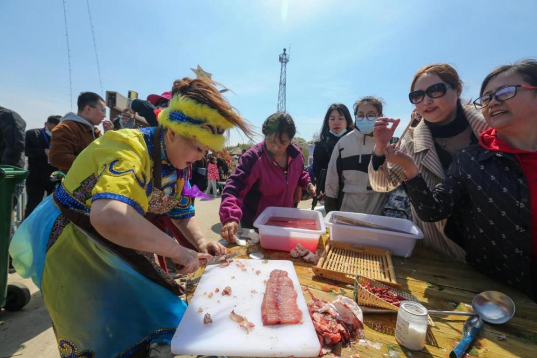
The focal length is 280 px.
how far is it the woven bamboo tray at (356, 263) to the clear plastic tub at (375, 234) 18.9 centimeters.
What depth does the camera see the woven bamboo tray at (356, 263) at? 119.4 centimeters.
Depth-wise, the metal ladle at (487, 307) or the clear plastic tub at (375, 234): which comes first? The metal ladle.
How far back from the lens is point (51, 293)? 94.3 centimeters.
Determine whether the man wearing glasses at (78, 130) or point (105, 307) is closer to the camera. Point (105, 307).
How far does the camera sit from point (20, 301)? 178.8 centimeters.
